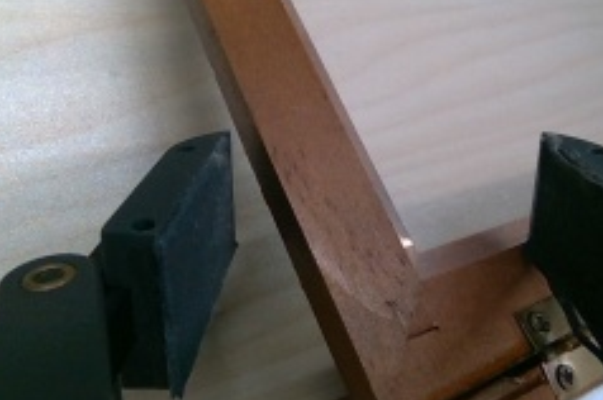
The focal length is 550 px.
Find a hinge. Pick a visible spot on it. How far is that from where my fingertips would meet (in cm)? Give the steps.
Where the fingertips would meet: pixel (386, 183), depth ≈ 11.4 cm
Hinge: pixel (573, 368), depth ≈ 9.5 cm
Ahead = object depth − fingertip depth = 9.5 − 11.4 = -1.9 cm
Right of the fingertips ≈ 3.1 cm
Down from the fingertips ≈ 3.1 cm
Distance = √(ahead² + right² + down²) = √((-1.9)² + 3.1² + 3.1²) = 4.8 cm
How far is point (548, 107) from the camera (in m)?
0.200
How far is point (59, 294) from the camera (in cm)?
6.2
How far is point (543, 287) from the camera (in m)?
0.089
